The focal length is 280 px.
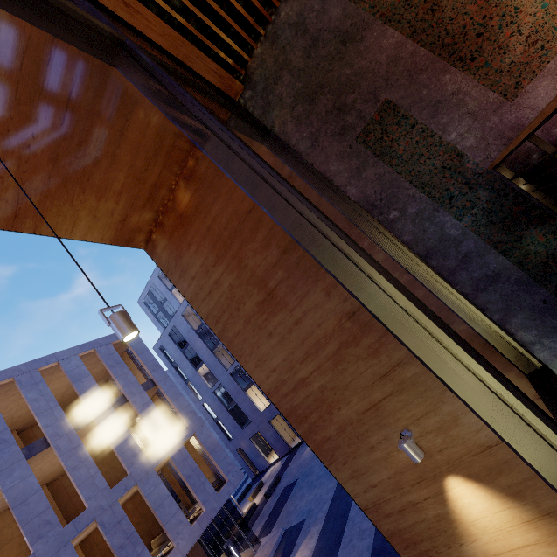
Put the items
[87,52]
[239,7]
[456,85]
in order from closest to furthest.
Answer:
1. [87,52]
2. [456,85]
3. [239,7]

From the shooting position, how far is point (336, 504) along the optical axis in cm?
1443

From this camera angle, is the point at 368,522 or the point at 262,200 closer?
the point at 262,200

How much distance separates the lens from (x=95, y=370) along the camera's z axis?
19938 millimetres

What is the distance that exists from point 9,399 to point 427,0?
22.5 meters

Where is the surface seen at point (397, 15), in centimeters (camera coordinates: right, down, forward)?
(121, -267, 284)

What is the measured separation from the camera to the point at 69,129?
11.0ft

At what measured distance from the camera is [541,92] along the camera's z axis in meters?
2.44

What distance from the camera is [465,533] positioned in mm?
3294

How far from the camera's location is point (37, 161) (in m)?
3.40

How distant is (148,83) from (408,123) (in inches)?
98.7

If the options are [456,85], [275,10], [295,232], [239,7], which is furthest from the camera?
[275,10]

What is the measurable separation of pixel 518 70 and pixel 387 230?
173 centimetres

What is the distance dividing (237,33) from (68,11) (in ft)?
8.47

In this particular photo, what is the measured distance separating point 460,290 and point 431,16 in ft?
8.93

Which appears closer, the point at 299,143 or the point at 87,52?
the point at 87,52

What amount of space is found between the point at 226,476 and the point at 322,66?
793 inches

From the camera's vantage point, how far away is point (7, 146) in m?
3.17

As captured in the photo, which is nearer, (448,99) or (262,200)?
(262,200)

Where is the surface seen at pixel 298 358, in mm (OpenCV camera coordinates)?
(289, 1148, 3992)

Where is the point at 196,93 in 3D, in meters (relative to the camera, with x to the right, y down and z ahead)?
(-0.73, -1.64, 2.49)

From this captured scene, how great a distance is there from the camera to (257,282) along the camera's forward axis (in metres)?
4.12

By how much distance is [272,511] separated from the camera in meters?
20.4
